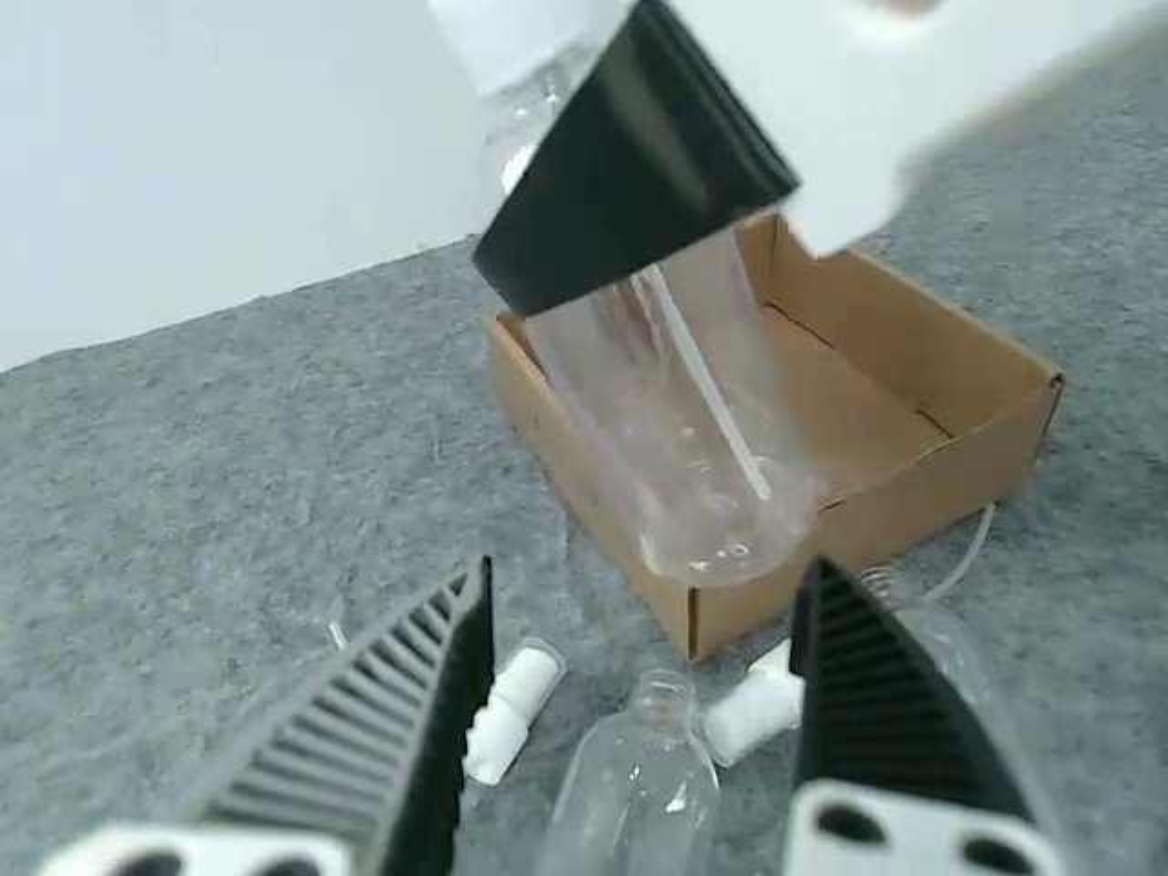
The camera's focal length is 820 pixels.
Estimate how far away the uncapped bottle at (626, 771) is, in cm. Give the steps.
Physical size ≈ 4.1 cm
Opposite edges: (568, 771), (716, 771)
Size in pixels = 716 − 568 = 148 px
Depth = focal length × physical size ÷ size in pixels = 820 × 4.1 ÷ 148 = 22.7 cm
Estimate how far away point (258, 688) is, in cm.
25.8
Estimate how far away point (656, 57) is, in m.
0.088
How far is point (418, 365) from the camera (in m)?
0.360
